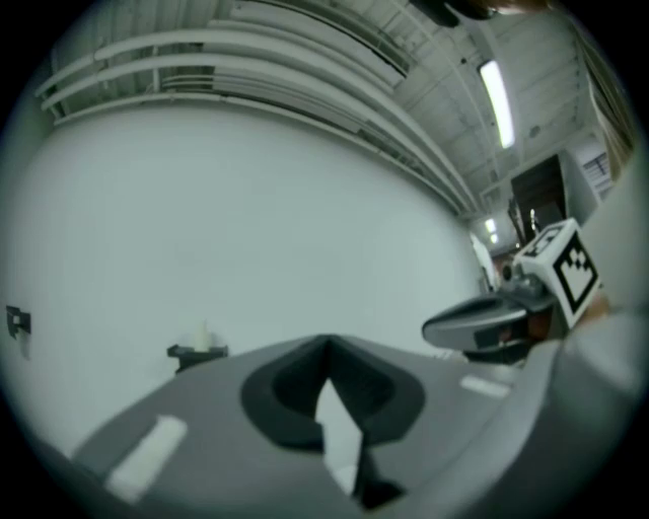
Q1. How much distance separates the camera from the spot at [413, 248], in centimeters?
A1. 113.7

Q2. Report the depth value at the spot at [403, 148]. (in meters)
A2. 1.294

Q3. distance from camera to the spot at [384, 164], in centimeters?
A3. 142.5

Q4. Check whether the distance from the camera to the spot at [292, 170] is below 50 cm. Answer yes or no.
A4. No.

